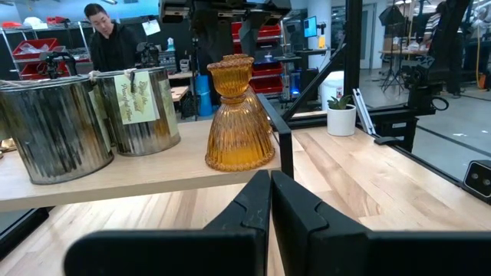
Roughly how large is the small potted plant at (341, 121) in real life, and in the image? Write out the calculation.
Actual span ~ 10.8 cm
Opposite edges: (341, 97), (341, 136)
Span in pixels = 136 - 97 = 39 px
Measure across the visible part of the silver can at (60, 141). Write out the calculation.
Actual span ~ 9.1 cm
Opposite edges: (41, 81), (72, 179)
Span in pixels = sqrt((72 - 41)**2 + (179 - 81)**2) = 103 px
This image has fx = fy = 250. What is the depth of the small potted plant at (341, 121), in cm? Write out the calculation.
Distance from the camera = focal length * actual span / span in pixels = 250 * 10.8 / 39 = 69.2 cm
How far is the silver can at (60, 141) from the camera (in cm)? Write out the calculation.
Distance from the camera = focal length * actual span / span in pixels = 250 * 9.1 / 103 = 22.1 cm
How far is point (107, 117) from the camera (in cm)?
27.6
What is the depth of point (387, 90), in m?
3.376
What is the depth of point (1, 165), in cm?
29.9
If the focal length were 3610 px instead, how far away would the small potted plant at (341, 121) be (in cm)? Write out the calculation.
Distance from the camera = focal length * actual span / span in pixels = 3610 * 10.8 / 39 = 999.7 cm
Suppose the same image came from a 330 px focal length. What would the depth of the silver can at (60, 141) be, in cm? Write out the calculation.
Distance from the camera = focal length * actual span / span in pixels = 330 * 9.1 / 103 = 29.2 cm
